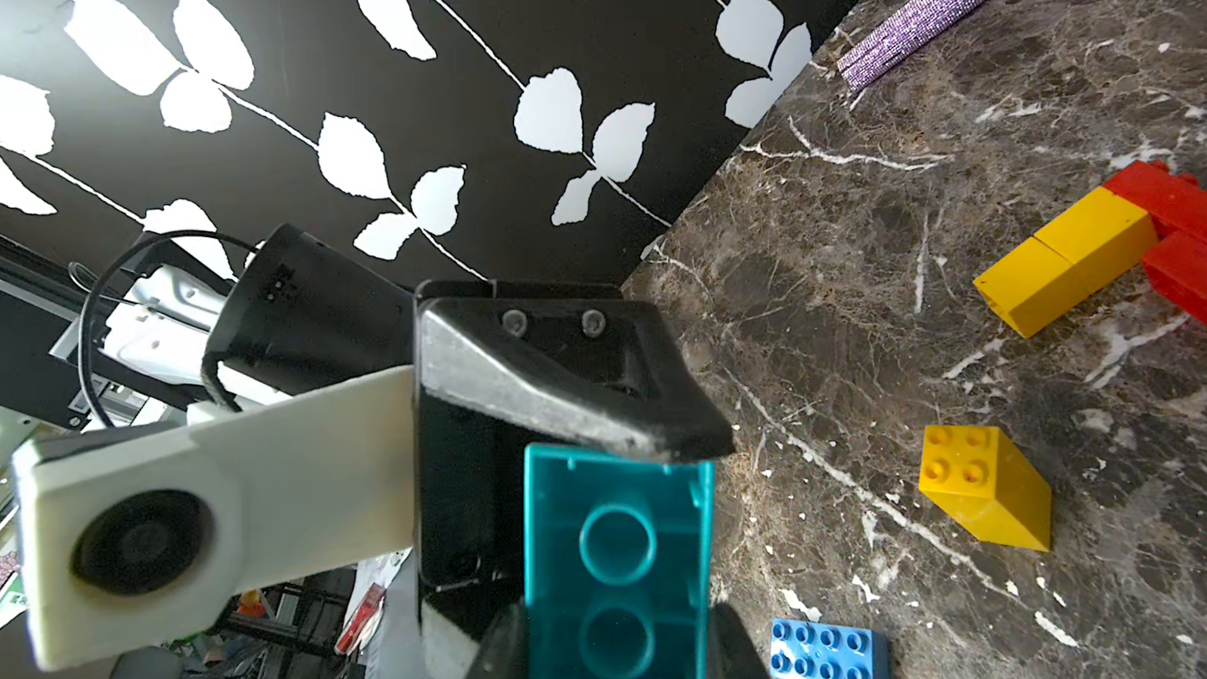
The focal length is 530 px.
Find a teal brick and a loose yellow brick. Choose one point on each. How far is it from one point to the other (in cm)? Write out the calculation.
Teal brick: pixel (616, 596), depth ≈ 9.0 cm
Loose yellow brick: pixel (982, 486), depth ≈ 23.5 cm
Offset in the image plane ≈ 16.7 cm
Depth offset = 23.5 − 9.0 = 14.5 cm
Distance = √(offset in the image plane² + depth offset²) = √(16.7² + 14.5²) = 22.1 cm
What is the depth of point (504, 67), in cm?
63.6
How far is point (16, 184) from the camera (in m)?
0.595
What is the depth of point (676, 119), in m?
0.707
